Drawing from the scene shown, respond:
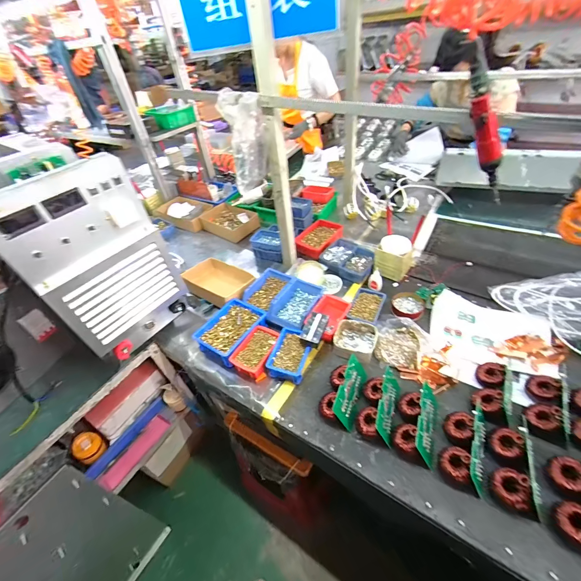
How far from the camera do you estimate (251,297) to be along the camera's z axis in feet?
3.367

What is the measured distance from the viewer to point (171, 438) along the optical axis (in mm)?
1207

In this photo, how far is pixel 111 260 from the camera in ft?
2.451

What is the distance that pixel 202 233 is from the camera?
1.436 m

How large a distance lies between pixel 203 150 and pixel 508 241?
5.084 feet

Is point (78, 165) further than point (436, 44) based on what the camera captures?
No

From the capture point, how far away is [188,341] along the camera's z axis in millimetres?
970

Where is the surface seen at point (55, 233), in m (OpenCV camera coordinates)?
(-0.513, -0.124, 0.636)

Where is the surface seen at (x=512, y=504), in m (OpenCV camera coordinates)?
(0.419, 0.404, 0.551)

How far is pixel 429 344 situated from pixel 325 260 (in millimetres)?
485

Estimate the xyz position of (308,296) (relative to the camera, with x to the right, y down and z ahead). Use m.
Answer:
(0.062, 0.019, 1.013)

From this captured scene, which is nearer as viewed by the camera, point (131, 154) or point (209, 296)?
point (209, 296)

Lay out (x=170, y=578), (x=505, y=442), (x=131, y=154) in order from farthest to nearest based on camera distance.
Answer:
(x=131, y=154) > (x=170, y=578) > (x=505, y=442)

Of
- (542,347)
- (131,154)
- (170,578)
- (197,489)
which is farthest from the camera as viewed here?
(131,154)

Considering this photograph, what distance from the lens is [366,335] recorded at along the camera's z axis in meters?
0.885

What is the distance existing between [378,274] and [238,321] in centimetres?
49.9

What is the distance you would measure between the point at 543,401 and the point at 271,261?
943 millimetres

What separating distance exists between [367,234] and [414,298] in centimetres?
42.8

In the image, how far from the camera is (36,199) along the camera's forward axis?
1.934 ft

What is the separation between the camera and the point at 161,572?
3.536 ft

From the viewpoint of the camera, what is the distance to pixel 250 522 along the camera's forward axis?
118.0 centimetres

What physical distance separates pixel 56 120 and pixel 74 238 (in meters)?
1.634

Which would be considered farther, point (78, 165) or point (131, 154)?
point (131, 154)
